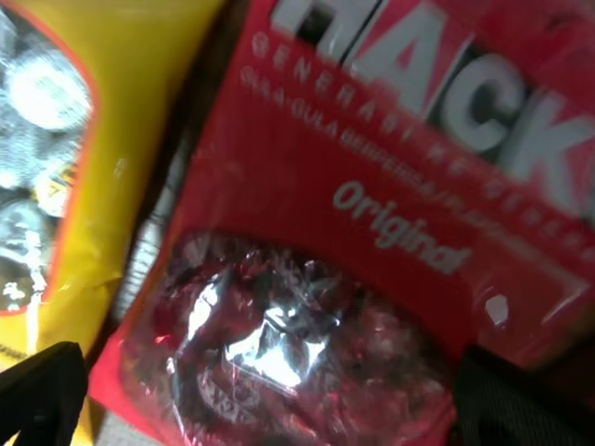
The TCP reaches the red snack packet after a tool-frame translation of 0.031 m to the right, 0.039 m up and 0.003 m forward.
